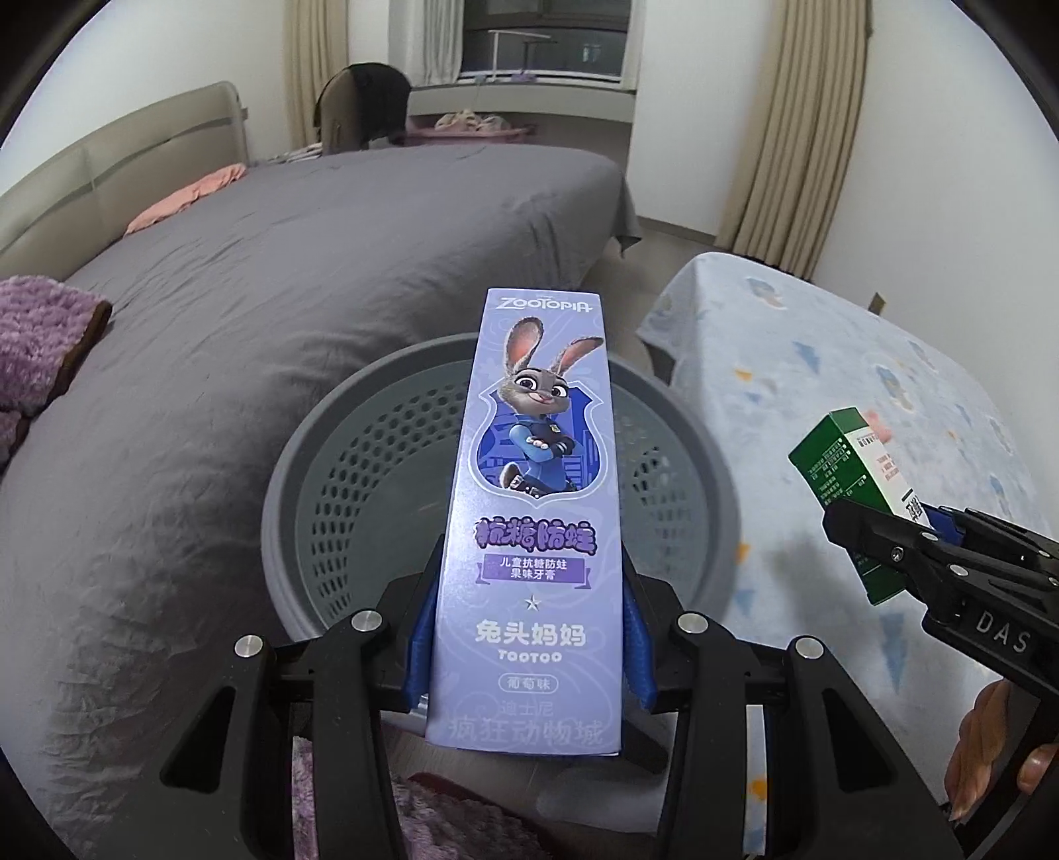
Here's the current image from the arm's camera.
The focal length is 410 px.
Identify the one closer to the camera: the grey cover or the purple toothpaste box. purple toothpaste box
Any idea how wide the purple toothpaste box is in metres? Just the number. 0.043
I want to know how far the grey basket is from the camera. Report lengths in metres. Just the number. 0.231
